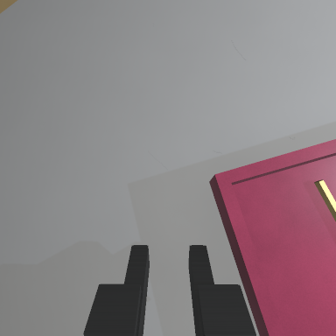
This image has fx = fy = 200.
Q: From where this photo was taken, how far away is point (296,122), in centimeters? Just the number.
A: 15.8
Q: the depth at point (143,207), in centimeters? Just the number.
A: 15.9
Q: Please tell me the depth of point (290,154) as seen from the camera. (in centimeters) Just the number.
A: 11.6
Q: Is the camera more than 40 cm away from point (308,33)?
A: no
